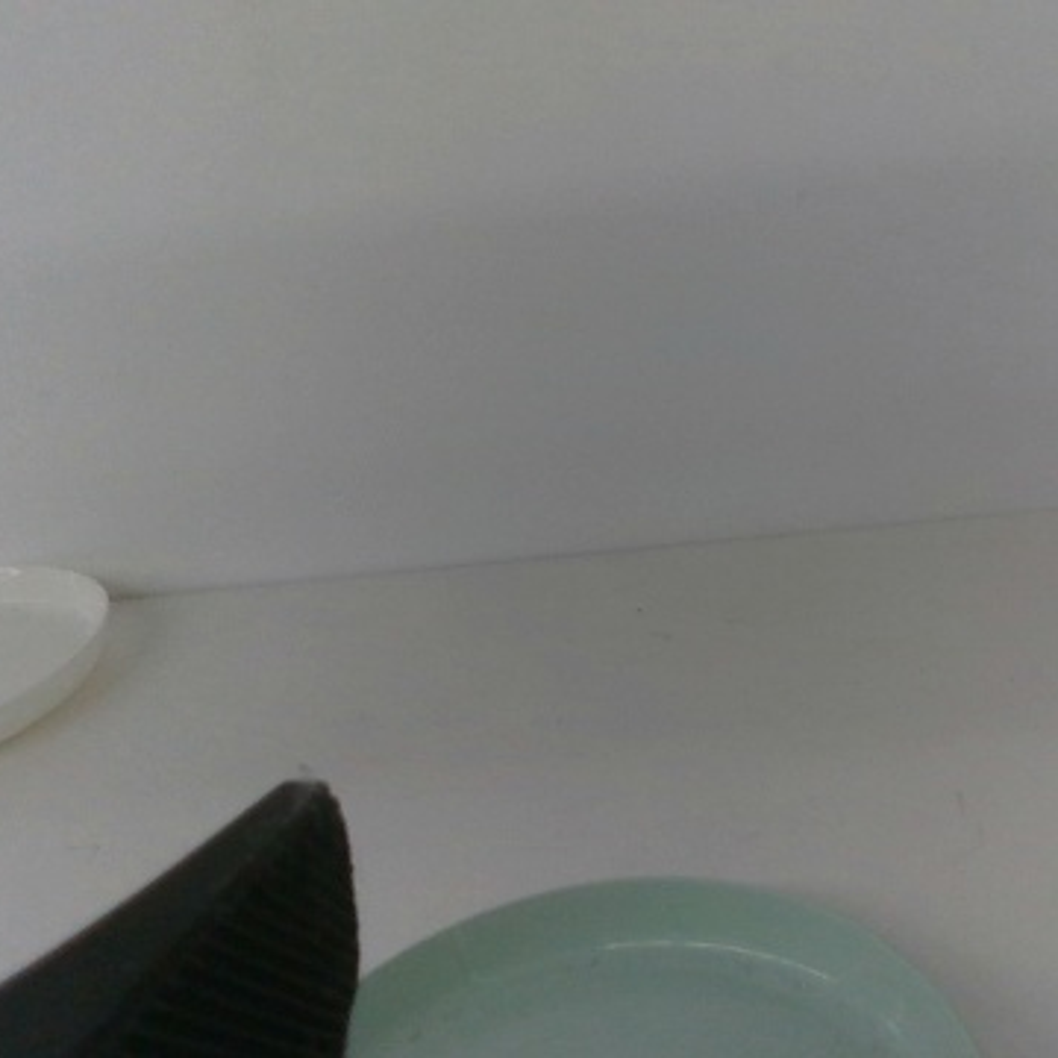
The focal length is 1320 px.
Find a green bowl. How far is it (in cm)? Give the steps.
Position in the image: (656, 968)
Edges: (377, 968), (912, 968)
Size in the image = 912 − 377 = 535 px
Actual size ≈ 14.9 cm
Depth = focal length × actual size / size in the image = 1320 × 14.9 / 535 = 36.8 cm
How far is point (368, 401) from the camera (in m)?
0.637
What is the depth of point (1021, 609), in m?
0.566
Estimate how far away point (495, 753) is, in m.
0.508
